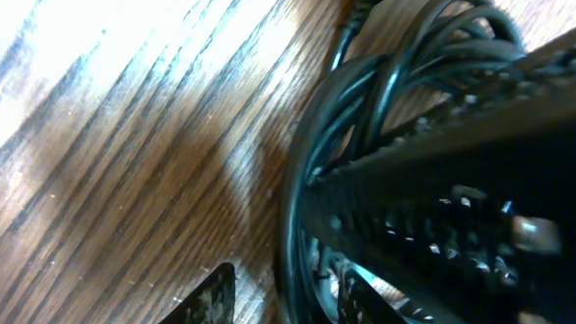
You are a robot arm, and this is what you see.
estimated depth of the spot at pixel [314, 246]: 10 cm.
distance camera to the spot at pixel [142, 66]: 9 cm.
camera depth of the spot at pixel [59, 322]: 9 cm.
